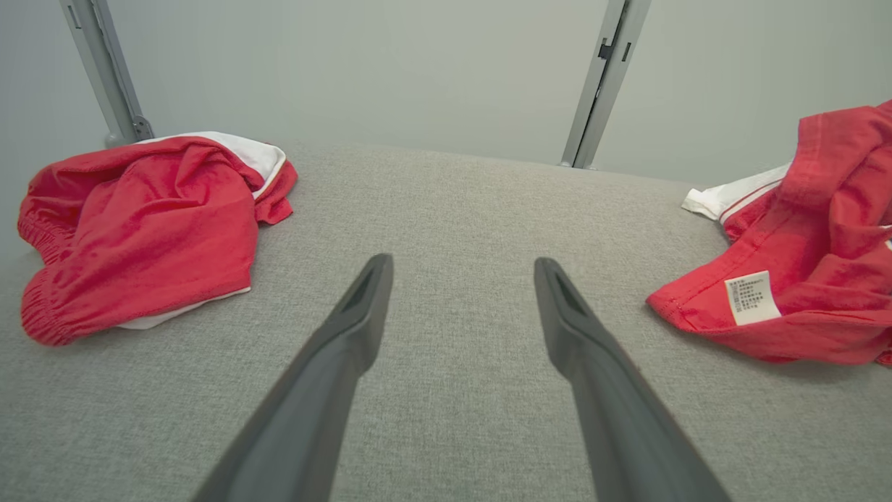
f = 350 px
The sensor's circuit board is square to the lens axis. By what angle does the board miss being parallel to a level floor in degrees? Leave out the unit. 49
